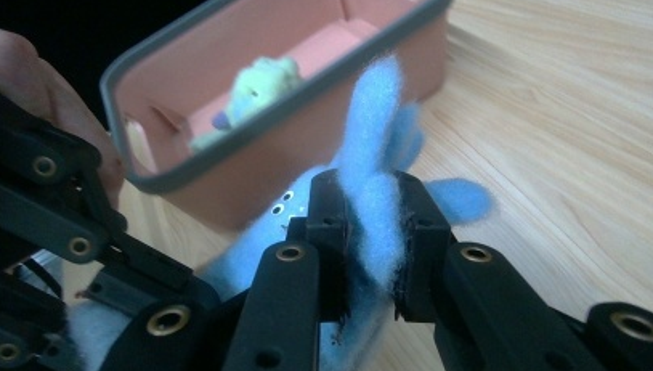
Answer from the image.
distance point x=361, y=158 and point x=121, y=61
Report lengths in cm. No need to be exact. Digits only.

33

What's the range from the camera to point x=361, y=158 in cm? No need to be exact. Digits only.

9

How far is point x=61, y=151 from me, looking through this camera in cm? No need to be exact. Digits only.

9

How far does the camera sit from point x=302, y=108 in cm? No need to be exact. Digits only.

22

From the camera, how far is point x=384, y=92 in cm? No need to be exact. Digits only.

8

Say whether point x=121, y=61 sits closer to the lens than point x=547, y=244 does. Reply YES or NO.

NO

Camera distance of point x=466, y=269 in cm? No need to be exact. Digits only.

7

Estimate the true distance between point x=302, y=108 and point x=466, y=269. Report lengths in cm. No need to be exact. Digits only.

18

